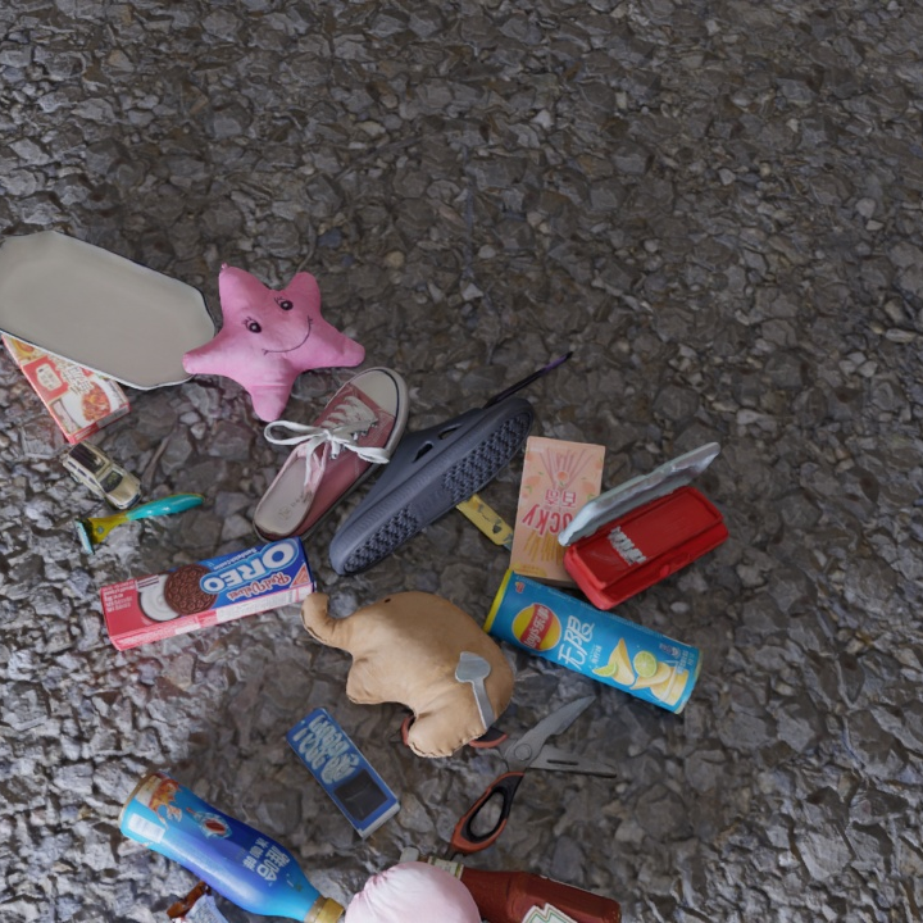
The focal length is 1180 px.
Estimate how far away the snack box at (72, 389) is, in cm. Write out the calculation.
Edge pixels: (5, 334), (77, 443)
Actual span across the line of sight ≈ 14.4 cm
Apparent span = √((77 - 5)² + (443 - 334)²) = 131 px
Depth = focal length × actual span / apparent span = 1180 × 14.4 / 131 = 129.7 cm
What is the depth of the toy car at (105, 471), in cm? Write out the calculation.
Edge pixels: (67, 449), (137, 502)
Actual span across the line of sight ≈ 9.2 cm
Apparent span = √((137 - 67)² + (502 - 449)²) = 88 px
Depth = focal length × actual span / apparent span = 1180 × 9.2 / 88 = 123.4 cm
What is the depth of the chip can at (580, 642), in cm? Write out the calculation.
Edge pixels: (492, 601), (695, 685)
Actual span across the line of sight ≈ 22.0 cm
Apparent span = √((695 - 492)² + (685 - 601)²) = 220 px
Depth = focal length × actual span / apparent span = 1180 × 22.0 / 220 = 118.0 cm
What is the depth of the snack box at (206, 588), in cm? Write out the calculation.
Edge pixels: (103, 619), (308, 566)
Actual span across the line of sight ≈ 21.2 cm
Apparent span = √((308 - 103)² + (619 - 566)²) = 212 px
Depth = focal length × actual span / apparent span = 1180 × 21.2 / 212 = 118.0 cm
